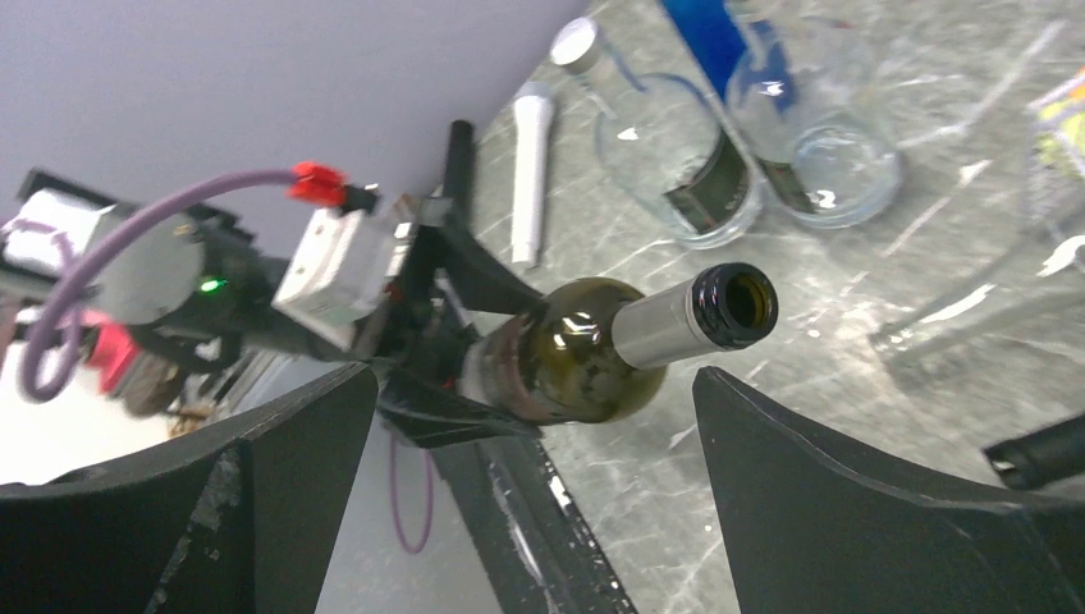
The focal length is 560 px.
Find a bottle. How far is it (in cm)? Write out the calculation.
Position in the image: (571, 363)
Opposite edges: (582, 279), (651, 399)
Apparent size = sqrt((651 - 582)**2 + (399 - 279)**2) = 138 px
True size ~ 6.5 cm
Depth = focal length * true size / apparent size = 560 * 6.5 / 138 = 26.4 cm
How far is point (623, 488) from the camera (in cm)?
49.0
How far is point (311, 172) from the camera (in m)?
0.234
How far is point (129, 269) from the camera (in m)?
0.245
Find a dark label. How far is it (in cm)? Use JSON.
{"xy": [706, 198], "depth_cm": 43.7}
